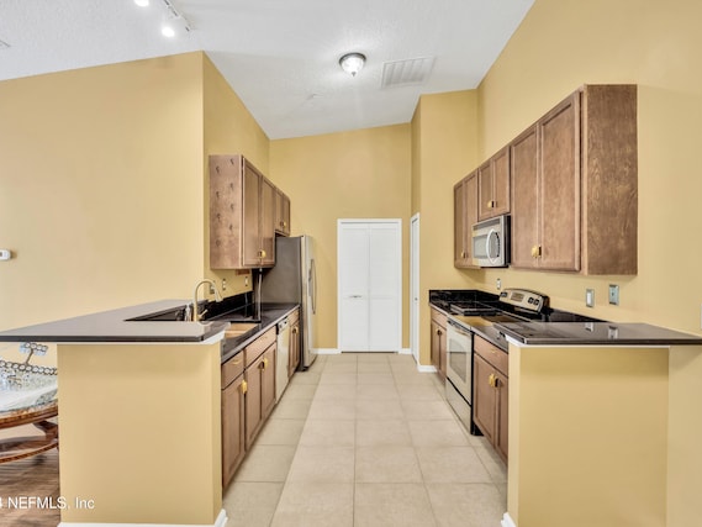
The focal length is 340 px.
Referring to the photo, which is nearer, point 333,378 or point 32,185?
point 32,185

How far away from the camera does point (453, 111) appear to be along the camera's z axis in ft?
14.2

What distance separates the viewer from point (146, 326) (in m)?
1.83

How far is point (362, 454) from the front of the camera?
2488 mm

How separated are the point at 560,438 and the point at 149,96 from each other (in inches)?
150

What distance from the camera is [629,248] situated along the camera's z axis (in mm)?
1834

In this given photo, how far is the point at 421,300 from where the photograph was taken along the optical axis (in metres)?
4.40

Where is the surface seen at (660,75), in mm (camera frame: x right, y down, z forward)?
(1549, -937, 1706)

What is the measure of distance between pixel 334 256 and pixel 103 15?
355 centimetres

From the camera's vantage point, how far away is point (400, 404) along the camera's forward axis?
337 centimetres

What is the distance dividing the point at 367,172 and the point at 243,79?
7.24 feet

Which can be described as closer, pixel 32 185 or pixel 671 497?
pixel 671 497

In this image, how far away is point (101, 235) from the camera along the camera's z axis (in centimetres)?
304

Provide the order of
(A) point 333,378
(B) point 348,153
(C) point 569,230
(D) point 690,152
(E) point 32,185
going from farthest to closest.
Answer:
(B) point 348,153 > (A) point 333,378 > (E) point 32,185 > (C) point 569,230 > (D) point 690,152

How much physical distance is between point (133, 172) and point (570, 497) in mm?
3786

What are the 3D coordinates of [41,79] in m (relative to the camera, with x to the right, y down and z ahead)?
(-2.74, -1.63, 3.05)

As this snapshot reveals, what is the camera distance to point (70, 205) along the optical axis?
3.06 m

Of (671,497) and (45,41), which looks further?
(45,41)

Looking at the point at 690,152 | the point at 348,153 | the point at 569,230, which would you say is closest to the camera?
the point at 690,152

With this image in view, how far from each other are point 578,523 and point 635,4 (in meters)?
2.73

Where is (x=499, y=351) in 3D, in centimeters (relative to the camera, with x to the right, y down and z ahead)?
(96, 57, 221)

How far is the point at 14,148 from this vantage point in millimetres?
3090

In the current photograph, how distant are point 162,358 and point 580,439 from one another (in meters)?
2.07
